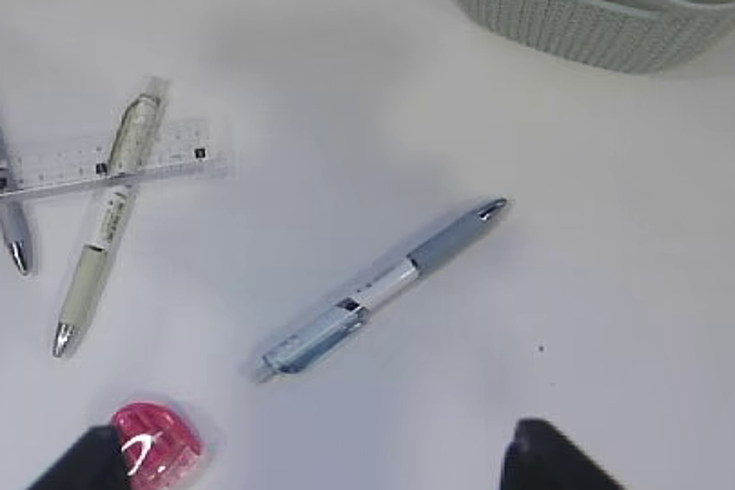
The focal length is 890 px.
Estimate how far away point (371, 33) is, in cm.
46.1
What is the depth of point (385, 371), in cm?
41.7
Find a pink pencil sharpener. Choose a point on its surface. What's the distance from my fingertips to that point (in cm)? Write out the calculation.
Where the fingertips would meet: at (308, 447), depth: about 12.1 cm
Pink pencil sharpener: at (155, 449), depth: about 39.9 cm
Forward = object depth - fingertip depth = 39.9 - 12.1 = 27.8 cm
Right of the fingertips: about -7.1 cm
Down from the fingertips: about 5.9 cm
Straight-line distance = sqrt(forward^2 + right^2 + down^2) = sqrt(27.8^2 + (-7.1)^2 + 5.9^2) = 29.3 cm
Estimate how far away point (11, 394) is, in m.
0.428
